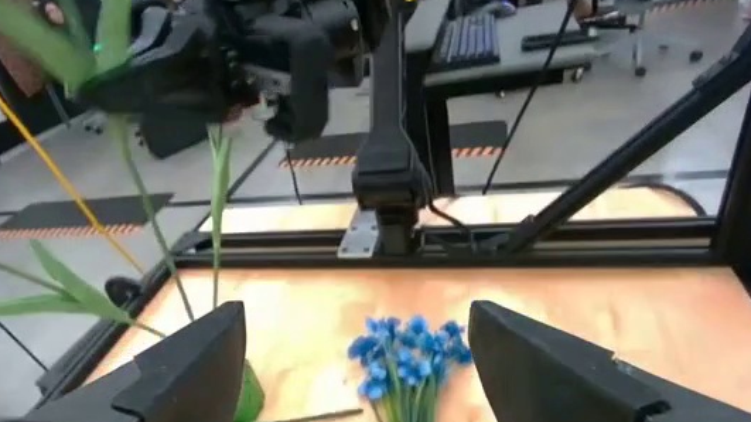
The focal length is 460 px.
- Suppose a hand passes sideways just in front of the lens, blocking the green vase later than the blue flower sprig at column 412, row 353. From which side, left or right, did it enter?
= right
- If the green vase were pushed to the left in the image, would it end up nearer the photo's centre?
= no
